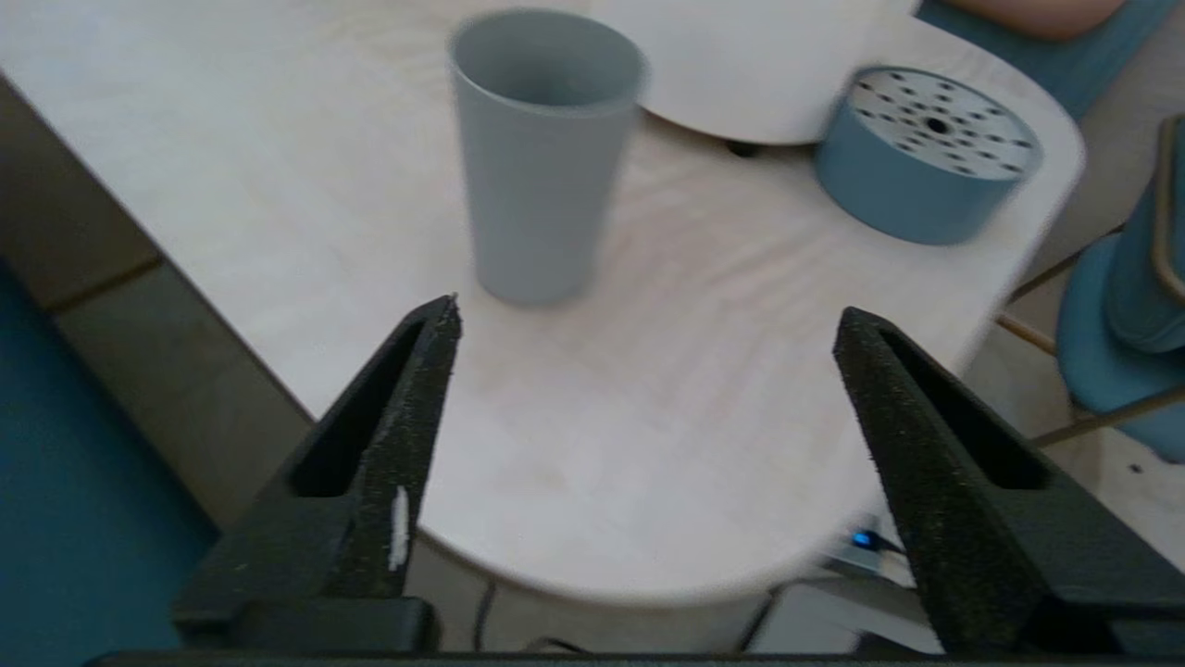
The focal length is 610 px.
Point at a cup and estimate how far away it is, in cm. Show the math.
Position in the image: (544, 154)
Edges: (461, 157), (621, 157)
Span in pixels = 621 - 461 = 160 px
Physical span ≈ 6.6 cm
Distance = focal length × physical span / span in pixels = 610 × 6.6 / 160 = 25.2 cm
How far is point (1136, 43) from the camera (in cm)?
97.3
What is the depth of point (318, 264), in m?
0.31
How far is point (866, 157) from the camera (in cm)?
36.6
